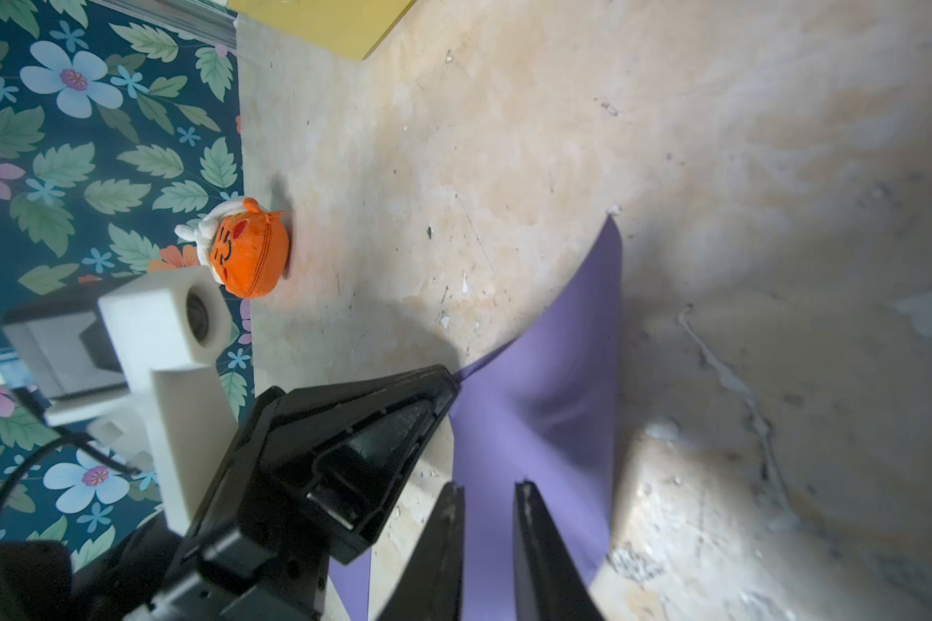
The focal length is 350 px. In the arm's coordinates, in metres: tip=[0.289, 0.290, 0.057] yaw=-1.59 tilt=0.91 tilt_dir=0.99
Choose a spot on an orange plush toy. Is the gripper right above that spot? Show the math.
Orange plush toy: at (243, 249)
Going straight down, the gripper lands at: (576, 448)
Offset right in the image: about -0.333 m
Offset up in the image: about 0.091 m
Image right, in the arm's axes = (cos(yaw), sin(yaw)) = (cos(-1.59), sin(-1.59)) = (-0.019, -1.000)
Image up, in the arm's axes = (-sin(yaw), cos(yaw)) = (1.000, -0.019)
Move = offset right * image right + offset up * image up = -0.333 * (-0.019, -1.000) + 0.091 * (1.000, -0.019) = (0.097, 0.331) m
New position = tip + move = (0.289, 0.290) + (0.097, 0.331) = (0.386, 0.621) m
Distance to move = sqrt(0.097^2 + 0.331^2) = 0.345 m
Lined up (within 0.02 m)? 0.345 >= 0.02, so no
